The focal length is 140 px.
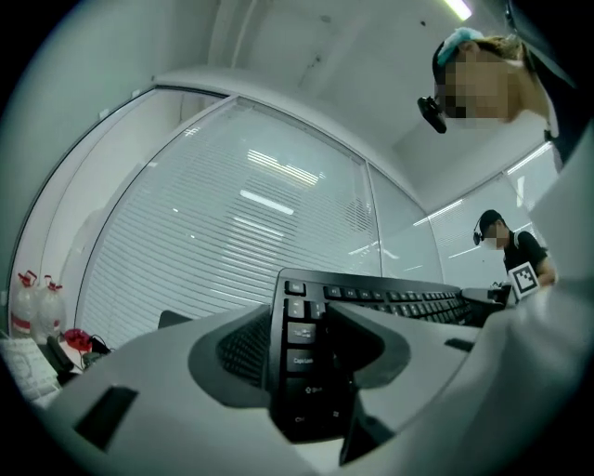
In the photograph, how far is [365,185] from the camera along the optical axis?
0.976 metres

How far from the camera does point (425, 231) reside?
1.217m

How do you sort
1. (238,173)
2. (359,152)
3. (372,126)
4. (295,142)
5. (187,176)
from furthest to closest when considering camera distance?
(372,126) > (359,152) > (295,142) > (238,173) > (187,176)

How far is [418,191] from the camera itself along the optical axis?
5.076 ft

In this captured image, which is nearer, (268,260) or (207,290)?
(207,290)

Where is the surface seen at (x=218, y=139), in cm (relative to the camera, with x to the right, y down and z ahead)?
(-40.3, -49.3, 56.6)

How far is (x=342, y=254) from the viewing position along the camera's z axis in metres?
0.624

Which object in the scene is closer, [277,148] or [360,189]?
[277,148]

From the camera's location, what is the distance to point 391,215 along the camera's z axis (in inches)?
37.08

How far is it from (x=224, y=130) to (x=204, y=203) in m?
0.495

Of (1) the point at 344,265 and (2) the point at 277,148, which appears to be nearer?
(1) the point at 344,265

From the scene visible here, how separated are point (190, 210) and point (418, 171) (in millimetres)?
2660

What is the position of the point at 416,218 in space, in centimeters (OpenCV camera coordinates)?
(121.2, -18.9, 118.3)

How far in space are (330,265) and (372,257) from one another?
0.965 feet

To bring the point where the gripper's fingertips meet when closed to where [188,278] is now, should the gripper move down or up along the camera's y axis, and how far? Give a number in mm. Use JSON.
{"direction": "down", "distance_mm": 69}

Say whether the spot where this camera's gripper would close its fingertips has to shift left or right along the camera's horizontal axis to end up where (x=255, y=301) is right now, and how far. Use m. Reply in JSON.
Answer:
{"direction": "left", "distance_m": 0.143}

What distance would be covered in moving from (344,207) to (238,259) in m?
0.608

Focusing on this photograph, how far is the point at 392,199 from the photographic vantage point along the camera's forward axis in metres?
1.057

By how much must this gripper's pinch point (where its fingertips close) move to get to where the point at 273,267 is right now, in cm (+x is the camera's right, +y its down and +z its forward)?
(-9.5, 5.1, 36.3)

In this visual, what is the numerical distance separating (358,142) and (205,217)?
59.06 inches

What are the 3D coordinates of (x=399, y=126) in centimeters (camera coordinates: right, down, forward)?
(158.5, -173.2, 155.9)

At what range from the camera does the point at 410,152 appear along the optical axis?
1.683m

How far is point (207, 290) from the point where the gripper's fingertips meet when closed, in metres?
0.388

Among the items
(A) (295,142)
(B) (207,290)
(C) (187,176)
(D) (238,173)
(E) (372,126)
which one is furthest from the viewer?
(E) (372,126)

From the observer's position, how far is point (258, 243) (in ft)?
1.580

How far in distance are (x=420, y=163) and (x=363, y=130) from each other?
40.72 inches

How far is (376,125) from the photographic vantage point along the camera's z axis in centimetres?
164.5
